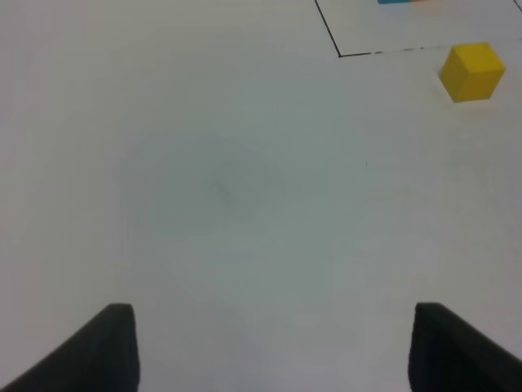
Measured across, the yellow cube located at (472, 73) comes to 0.06 metres.
